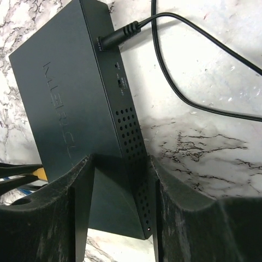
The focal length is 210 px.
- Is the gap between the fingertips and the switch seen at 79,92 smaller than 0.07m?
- Yes
